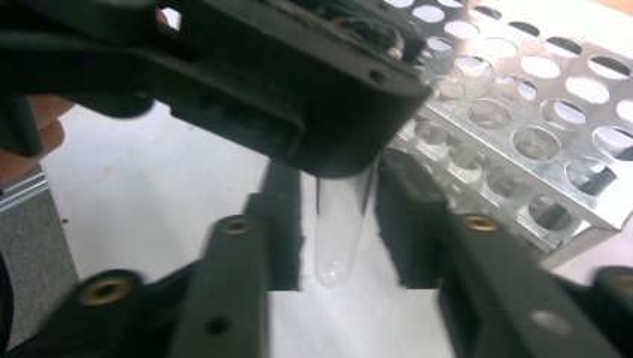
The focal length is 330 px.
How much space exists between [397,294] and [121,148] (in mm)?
221

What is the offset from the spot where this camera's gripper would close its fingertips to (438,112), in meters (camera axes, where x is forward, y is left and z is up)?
(0.038, -0.048, 0.037)

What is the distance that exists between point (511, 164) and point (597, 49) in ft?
0.32

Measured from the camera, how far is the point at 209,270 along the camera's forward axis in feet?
0.20

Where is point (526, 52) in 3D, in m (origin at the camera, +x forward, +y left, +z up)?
(0.168, -0.110, 0.066)

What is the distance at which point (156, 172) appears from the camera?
0.23 metres

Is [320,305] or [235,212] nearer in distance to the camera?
[320,305]

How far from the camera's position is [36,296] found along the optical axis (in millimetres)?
883

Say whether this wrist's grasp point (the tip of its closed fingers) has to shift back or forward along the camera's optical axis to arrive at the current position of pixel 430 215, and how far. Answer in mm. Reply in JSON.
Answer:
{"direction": "back", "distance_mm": 41}

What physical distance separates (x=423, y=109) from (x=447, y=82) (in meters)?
0.02

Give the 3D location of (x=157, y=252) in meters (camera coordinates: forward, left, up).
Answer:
(0.197, 0.096, -0.045)

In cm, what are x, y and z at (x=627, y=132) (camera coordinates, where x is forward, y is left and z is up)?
(13.7, -13.2, 2.0)

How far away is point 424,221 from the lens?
0.234 feet

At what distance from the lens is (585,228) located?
12.5cm

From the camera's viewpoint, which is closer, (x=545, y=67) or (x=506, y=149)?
(x=506, y=149)

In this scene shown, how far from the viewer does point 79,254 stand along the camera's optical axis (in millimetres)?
199

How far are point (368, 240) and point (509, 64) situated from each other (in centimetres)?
12.0

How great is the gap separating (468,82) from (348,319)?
13.4 cm

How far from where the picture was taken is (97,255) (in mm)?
198

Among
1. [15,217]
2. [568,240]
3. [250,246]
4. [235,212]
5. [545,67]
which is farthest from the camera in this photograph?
[15,217]

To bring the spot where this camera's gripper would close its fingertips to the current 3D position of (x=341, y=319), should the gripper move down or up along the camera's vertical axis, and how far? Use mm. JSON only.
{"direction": "down", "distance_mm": 68}

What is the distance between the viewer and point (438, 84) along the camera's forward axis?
16.0 centimetres

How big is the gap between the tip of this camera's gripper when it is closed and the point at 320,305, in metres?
0.09

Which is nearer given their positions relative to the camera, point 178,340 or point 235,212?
point 178,340

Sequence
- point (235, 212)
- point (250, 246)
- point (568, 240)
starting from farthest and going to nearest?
point (235, 212) → point (568, 240) → point (250, 246)

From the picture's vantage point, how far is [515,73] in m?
0.16

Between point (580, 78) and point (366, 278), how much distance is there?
0.15 meters
